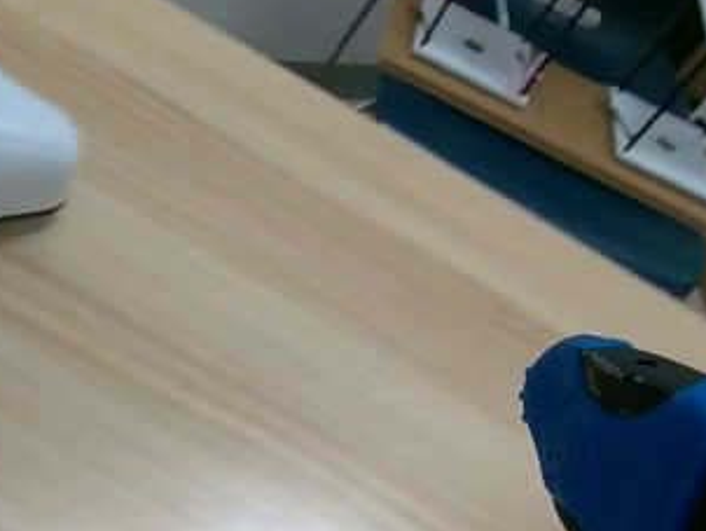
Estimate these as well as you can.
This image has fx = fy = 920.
Give me the depth of the surface at (99,412). (Unit: cm) A rough figure will do. Leave out the unit.
35
The surface at (594,148) — depth? (Unit: cm) A rough figure will do. Leave out the unit.
118
How far from the camera would you say the surface at (363,43) is? (Unit: cm) A rough figure will do. Leave out the unit.
158
So how far away from us is the surface at (424,436) in this picture? (Unit: cm) A rough figure will do. Leave out the unit.
42
What is the distance between the camera and the surface at (104,438)? (Unit: cm) A rough figure will do. Leave out the unit.
34
Along the camera's viewing axis, how much farther is the surface at (220,22) than the surface at (440,57)? (Unit: cm) A rough figure will do. Leave out the unit.
38
